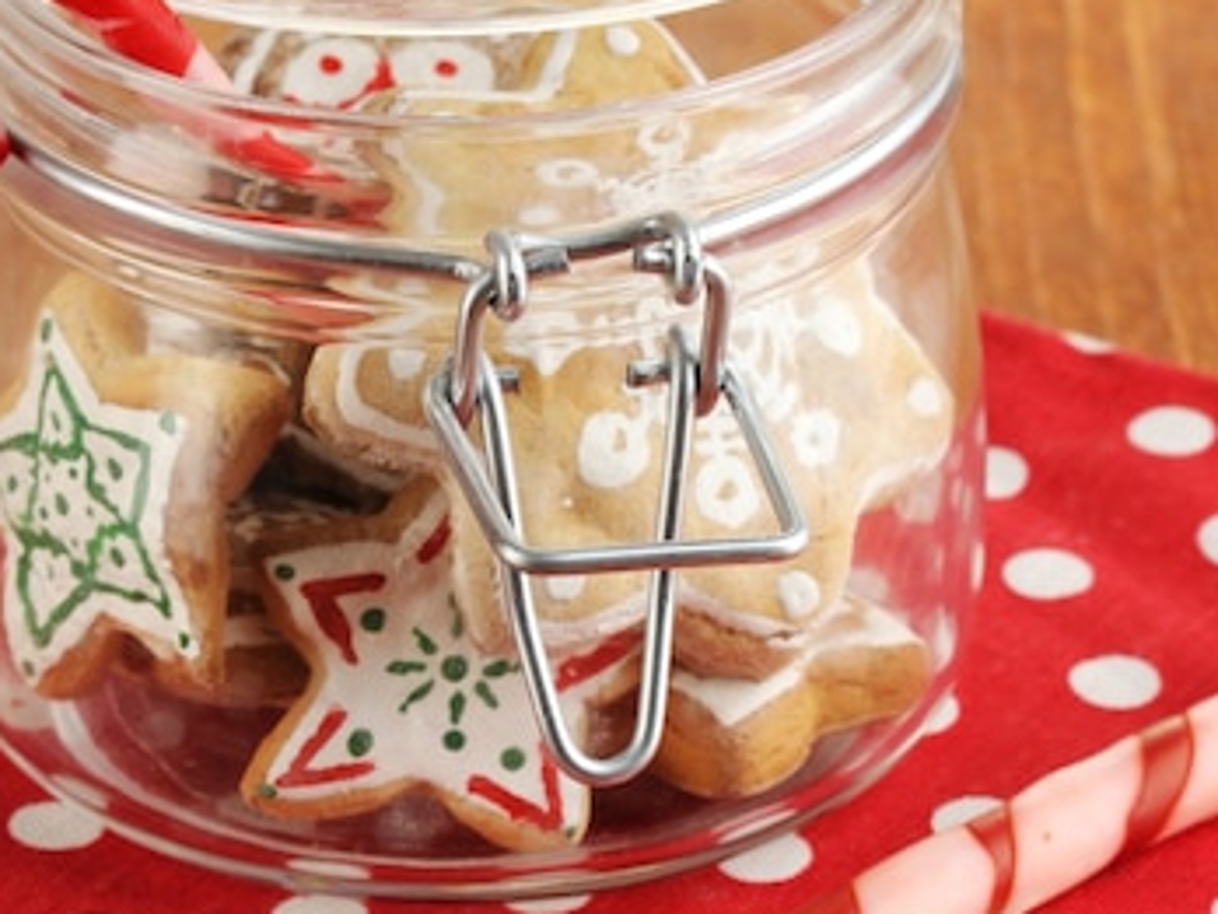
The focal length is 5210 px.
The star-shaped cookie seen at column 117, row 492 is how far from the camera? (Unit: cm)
52.6 centimetres
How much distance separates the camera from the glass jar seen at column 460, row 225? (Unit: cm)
50.7 centimetres
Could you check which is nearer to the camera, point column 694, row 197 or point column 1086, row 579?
Point column 694, row 197
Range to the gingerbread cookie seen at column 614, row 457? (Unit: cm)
51.7 centimetres
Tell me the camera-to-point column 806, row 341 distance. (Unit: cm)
52.9 centimetres
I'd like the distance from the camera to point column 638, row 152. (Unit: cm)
50.9 centimetres
